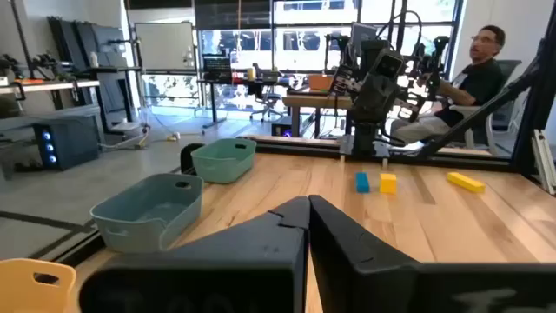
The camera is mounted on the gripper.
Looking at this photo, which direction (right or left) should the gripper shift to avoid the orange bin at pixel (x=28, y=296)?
Right
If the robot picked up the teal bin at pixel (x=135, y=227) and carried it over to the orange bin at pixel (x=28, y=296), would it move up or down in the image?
Down
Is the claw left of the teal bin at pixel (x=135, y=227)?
No
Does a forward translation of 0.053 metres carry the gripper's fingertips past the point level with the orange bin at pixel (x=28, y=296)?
No
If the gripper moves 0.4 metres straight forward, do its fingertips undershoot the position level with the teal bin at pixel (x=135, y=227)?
No
